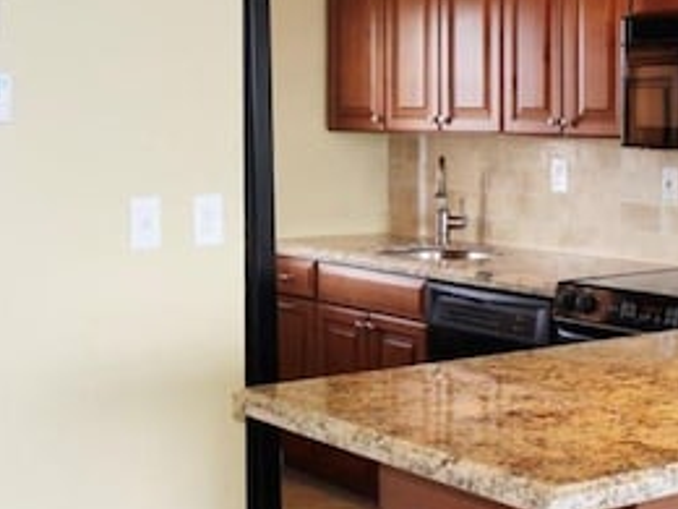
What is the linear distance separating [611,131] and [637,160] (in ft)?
1.19

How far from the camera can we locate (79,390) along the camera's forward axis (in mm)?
3520

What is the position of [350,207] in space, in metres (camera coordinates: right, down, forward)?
(0.05, -0.21, 6.31)

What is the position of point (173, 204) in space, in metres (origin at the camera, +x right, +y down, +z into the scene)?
(-0.42, -0.12, 3.61)

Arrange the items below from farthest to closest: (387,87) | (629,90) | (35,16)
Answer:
1. (387,87)
2. (629,90)
3. (35,16)

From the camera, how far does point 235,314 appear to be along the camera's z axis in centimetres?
374

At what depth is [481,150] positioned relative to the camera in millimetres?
5887

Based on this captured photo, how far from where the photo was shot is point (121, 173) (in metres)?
3.53

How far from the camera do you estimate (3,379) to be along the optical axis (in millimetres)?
3413

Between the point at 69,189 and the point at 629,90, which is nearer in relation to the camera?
the point at 69,189

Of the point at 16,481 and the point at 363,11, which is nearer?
the point at 16,481

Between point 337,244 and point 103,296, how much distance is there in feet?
8.24

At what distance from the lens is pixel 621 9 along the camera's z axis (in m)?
4.73

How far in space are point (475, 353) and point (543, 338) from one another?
32 centimetres

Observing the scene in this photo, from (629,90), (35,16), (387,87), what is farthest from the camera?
(387,87)

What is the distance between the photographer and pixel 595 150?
210 inches

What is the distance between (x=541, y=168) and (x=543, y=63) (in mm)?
614

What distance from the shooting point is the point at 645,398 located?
8.93 ft

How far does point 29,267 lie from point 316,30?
299 centimetres

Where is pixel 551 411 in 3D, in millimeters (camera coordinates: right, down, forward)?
(386, 284, 2604)

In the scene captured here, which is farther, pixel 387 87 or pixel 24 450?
pixel 387 87

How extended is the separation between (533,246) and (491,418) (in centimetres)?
318

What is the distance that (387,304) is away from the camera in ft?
17.2
